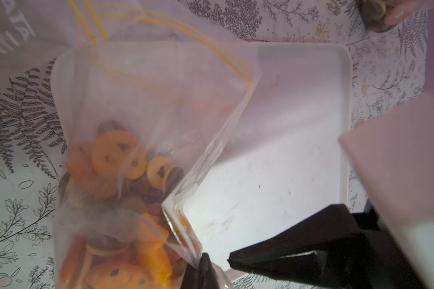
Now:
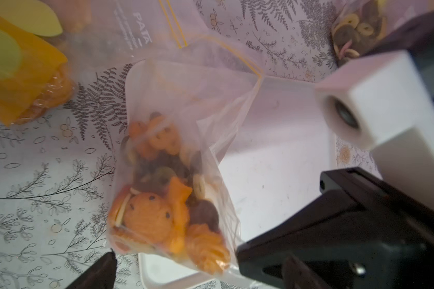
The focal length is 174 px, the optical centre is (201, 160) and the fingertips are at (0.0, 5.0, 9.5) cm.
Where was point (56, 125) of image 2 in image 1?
out of view
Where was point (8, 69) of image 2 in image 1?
out of view
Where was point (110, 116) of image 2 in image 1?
[44, 134]
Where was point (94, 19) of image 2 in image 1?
out of view
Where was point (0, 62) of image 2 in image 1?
out of view
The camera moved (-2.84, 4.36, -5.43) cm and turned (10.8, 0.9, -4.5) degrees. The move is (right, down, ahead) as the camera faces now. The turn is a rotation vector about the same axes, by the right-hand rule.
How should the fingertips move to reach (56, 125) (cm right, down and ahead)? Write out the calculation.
Same point in image 1: out of view, so can't triangulate
Depth by eye ≈ 18.0 cm
Right of the camera ≈ -15.0 cm
Down from the camera ≈ -3.4 cm
Offset = (right, down, depth) - fingertips = (-15.0, -3.4, 18.0) - (0.0, 5.0, 9.5) = (-15.0, -8.4, 8.5) cm
If I closed now, would that point be between the fingertips? no
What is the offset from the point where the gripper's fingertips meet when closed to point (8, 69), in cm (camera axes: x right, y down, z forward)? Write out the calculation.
Same point in image 1: out of view, so can't triangulate
Depth by eye ≈ 13.7 cm
Right of the camera ≈ -15.2 cm
Down from the camera ≈ -6.8 cm
Offset = (right, down, depth) - fingertips = (-15.2, -6.8, 13.7) - (0.0, 5.0, 9.5) = (-15.2, -11.8, 4.2) cm
If I closed now, would that point be between the fingertips? no
